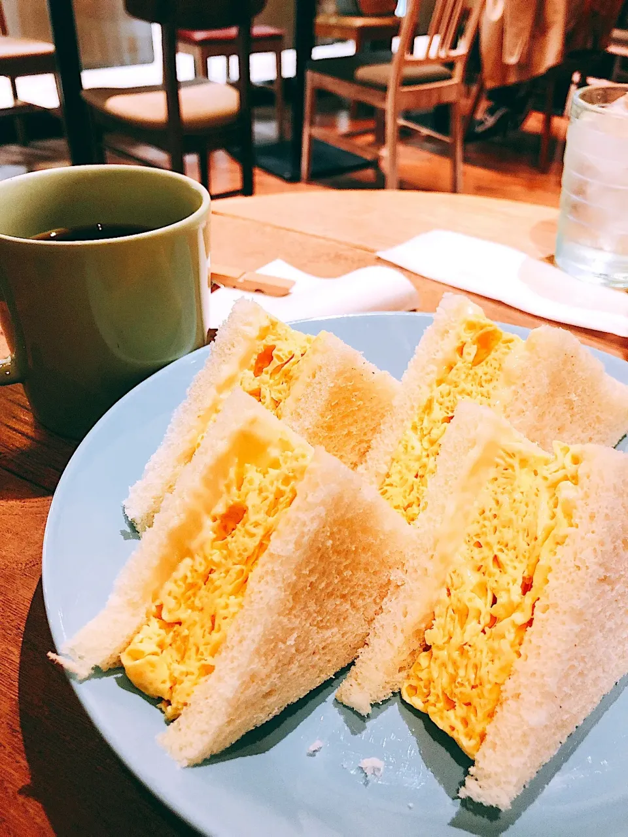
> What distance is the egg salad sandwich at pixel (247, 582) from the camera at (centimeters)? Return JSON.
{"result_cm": 32.1}
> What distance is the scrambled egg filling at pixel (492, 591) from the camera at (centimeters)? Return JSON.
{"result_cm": 32.5}
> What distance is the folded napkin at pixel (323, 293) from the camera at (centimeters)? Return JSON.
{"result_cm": 47.1}
